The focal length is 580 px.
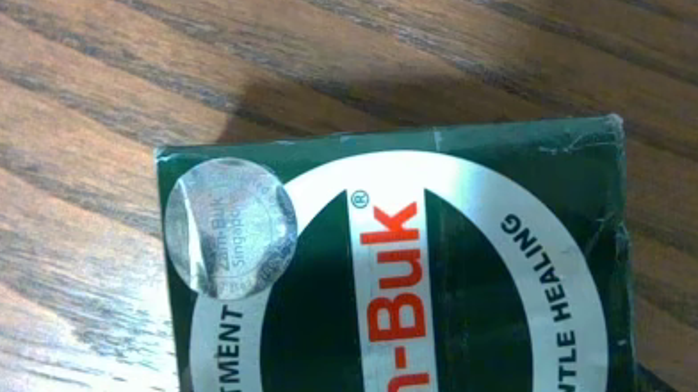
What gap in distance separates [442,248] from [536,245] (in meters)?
0.012

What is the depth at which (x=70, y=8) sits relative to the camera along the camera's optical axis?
102 millimetres

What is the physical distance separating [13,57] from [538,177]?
8.9 centimetres

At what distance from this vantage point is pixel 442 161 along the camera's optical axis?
0.073m

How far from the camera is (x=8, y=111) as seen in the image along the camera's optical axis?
0.104 metres

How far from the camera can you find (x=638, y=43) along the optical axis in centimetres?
9.4

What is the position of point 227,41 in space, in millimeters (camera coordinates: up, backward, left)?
(26, -100, 20)

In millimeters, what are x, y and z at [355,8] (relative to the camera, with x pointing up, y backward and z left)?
(32, -98, -1)

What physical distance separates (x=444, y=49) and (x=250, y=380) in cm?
6.1

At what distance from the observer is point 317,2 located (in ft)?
0.323

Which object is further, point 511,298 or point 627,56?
point 627,56

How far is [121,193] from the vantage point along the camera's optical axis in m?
0.102

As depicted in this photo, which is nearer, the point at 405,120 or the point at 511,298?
the point at 511,298

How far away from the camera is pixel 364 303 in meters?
0.073

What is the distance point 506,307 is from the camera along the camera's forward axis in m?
0.072

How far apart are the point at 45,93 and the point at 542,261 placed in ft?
0.283

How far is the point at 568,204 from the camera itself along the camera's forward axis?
0.237 feet

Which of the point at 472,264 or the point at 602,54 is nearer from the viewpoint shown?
the point at 472,264

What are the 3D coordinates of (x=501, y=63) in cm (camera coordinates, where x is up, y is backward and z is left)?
(2.2, -9.6, -2.6)

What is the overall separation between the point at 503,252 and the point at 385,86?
0.039m
